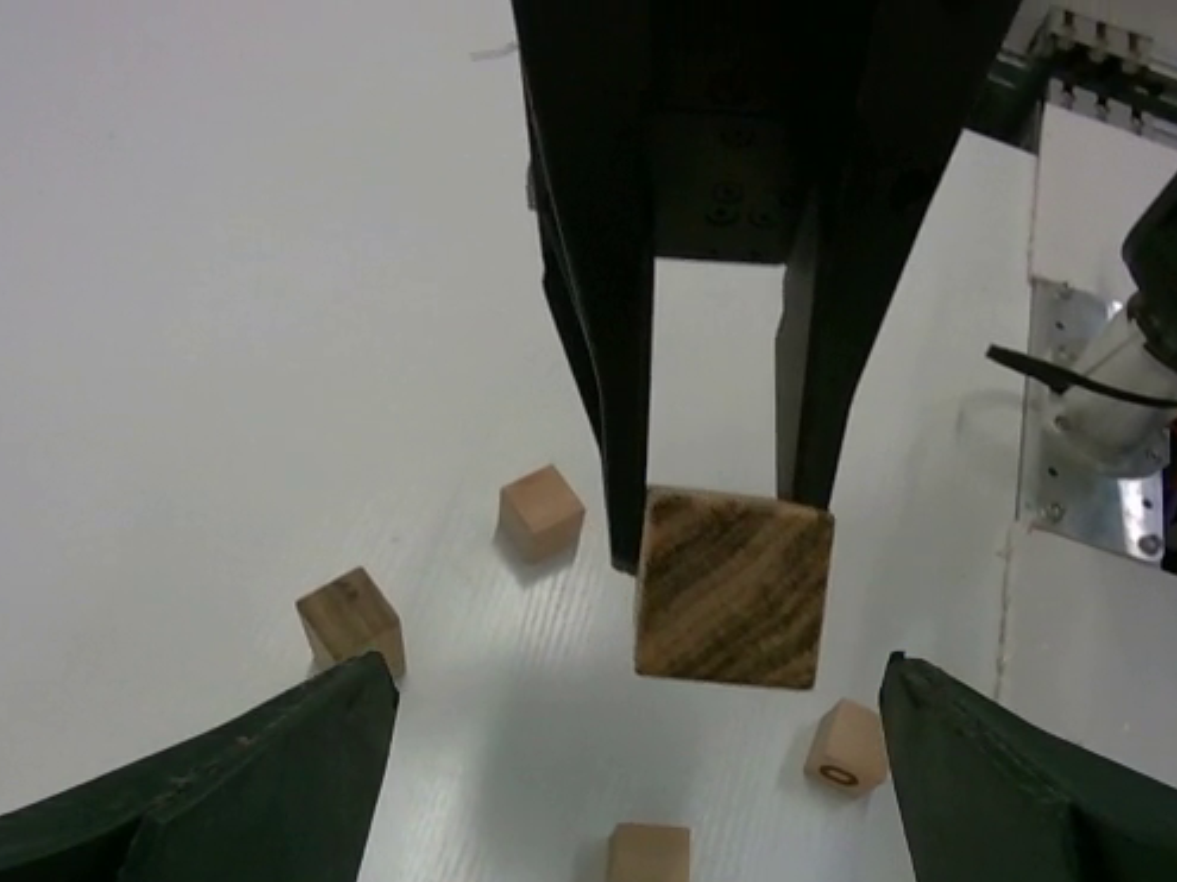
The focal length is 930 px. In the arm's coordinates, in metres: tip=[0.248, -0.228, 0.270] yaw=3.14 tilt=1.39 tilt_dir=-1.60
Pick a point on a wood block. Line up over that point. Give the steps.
Wood block: pixel (731, 564)
Where the gripper would land: (631, 685)
Offset right in the picture ≈ 0.015 m
Offset up in the picture ≈ 0.016 m
Picture right, in the arm's axes = (cos(yaw), sin(yaw)) = (cos(3.14), sin(3.14)) = (-1.000, 0.002)
Picture up, in the arm's axes = (-sin(yaw), cos(yaw)) = (-0.002, -1.000)
Move = offset right × picture right + offset up × picture up = 0.015 × (-1.000, 0.002) + 0.016 × (-0.002, -1.000) = (-0.015, -0.016) m
Target = tip + move = (0.248, -0.228) + (-0.015, -0.016) = (0.233, -0.244) m
Length of the move = √((-0.015)² + (-0.016)²) = 0.022 m
Already lined up (within 0.02 m)? 0.022 ≥ 0.02, so no
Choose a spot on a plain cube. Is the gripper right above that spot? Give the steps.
Plain cube: pixel (847, 757)
Where the gripper would land: (631, 685)
Offset right in the picture ≈ 0.123 m
Offset up in the picture ≈ 0.071 m, after correcting for the viewing angle (in raw pixels, the point is below the landing spot)
Picture right, in the arm's axes = (cos(yaw), sin(yaw)) = (cos(3.14), sin(3.14)) = (-1.000, 0.002)
Picture up, in the arm's axes = (-sin(yaw), cos(yaw)) = (-0.002, -1.000)
Move = offset right × picture right + offset up × picture up = 0.123 × (-1.000, 0.002) + 0.071 × (-0.002, -1.000) = (-0.123, -0.071) m
Target = tip + move = (0.248, -0.228) + (-0.123, -0.071) = (0.125, -0.299) m
Length of the move = √((-0.123)² + (-0.071)²) = 0.142 m
Lined up (within 0.02 m)? 0.142 ≥ 0.02, so no
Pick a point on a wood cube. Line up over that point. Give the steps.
Wood cube: pixel (647, 852)
Where the gripper would land: (631, 685)
Offset right in the picture ≈ 0.034 m
Offset up in the picture ≈ 0.028 m, after correcting for the viewing angle (in raw pixels, the point is below the landing spot)
Picture right, in the arm's axes = (cos(yaw), sin(yaw)) = (cos(3.14), sin(3.14)) = (-1.000, 0.002)
Picture up, in the arm's axes = (-sin(yaw), cos(yaw)) = (-0.002, -1.000)
Move = offset right × picture right + offset up × picture up = 0.034 × (-1.000, 0.002) + 0.028 × (-0.002, -1.000) = (-0.034, -0.028) m
Target = tip + move = (0.248, -0.228) + (-0.034, -0.028) = (0.214, -0.256) m
Length of the move = √((-0.034)² + (-0.028)²) = 0.044 m
Already lined up (within 0.02 m)? 0.044 ≥ 0.02, so no
